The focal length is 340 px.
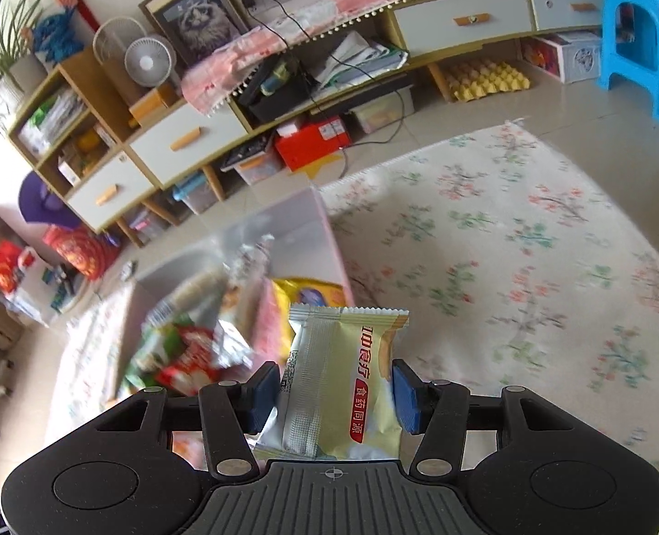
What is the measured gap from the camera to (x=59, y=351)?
1213mm

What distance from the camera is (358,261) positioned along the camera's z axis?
315 mm

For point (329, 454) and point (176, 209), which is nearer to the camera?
point (329, 454)

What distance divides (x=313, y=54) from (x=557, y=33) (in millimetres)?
863

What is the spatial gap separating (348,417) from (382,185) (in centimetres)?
29.7

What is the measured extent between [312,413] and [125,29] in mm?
1330

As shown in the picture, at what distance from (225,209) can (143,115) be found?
44.7cm

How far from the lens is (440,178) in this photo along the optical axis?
0.34 metres

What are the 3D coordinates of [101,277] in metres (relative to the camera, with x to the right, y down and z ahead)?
(-1.051, 0.032, 1.328)

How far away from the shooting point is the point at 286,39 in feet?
2.63

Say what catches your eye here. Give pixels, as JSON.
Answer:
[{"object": "pink box", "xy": [331, 244]}]

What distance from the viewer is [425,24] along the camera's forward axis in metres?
0.78

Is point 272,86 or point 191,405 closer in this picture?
point 191,405

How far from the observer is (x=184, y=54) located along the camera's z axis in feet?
3.15

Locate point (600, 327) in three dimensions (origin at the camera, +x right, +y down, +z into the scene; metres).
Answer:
(0.190, 0.039, 0.182)

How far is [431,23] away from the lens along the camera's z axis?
78.0cm

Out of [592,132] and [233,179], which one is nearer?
[592,132]

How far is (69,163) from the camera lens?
0.96m
